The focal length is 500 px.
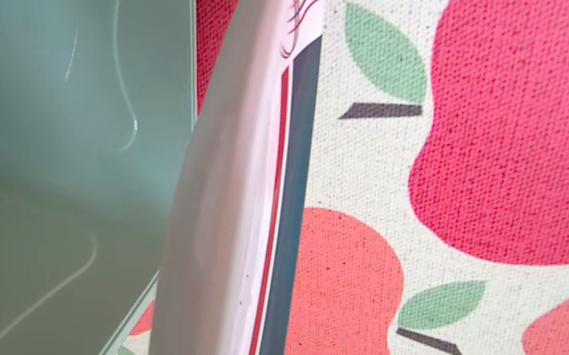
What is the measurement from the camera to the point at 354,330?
42.8cm

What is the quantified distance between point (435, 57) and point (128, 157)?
0.645ft

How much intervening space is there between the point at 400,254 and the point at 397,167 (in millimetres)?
66

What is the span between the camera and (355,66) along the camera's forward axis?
312 millimetres

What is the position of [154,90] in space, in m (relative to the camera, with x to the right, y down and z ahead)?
(-0.085, -0.053, 0.307)

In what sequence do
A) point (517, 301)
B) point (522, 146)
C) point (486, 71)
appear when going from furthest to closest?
point (517, 301) > point (522, 146) > point (486, 71)

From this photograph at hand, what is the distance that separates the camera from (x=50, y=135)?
1.080ft

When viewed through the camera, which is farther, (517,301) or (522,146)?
(517,301)

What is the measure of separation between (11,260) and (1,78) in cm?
12.8

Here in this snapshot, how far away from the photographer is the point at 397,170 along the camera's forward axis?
0.34 m

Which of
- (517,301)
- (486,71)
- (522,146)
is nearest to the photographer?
(486,71)

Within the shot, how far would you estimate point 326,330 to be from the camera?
1.425ft

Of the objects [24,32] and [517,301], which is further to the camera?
[517,301]

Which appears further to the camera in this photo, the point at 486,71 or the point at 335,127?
the point at 335,127

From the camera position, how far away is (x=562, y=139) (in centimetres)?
31.6

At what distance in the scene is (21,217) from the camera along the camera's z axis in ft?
1.02

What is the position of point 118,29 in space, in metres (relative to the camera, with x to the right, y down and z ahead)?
(-0.105, -0.088, 0.293)

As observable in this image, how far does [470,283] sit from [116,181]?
0.803 ft

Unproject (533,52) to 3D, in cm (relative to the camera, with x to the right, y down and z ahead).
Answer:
(12.3, -6.3, 29.2)

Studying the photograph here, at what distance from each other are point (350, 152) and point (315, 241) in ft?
0.25

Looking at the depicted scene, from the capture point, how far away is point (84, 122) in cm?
32.2

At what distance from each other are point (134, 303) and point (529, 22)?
9.70 inches

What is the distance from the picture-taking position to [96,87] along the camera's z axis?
31.1 cm
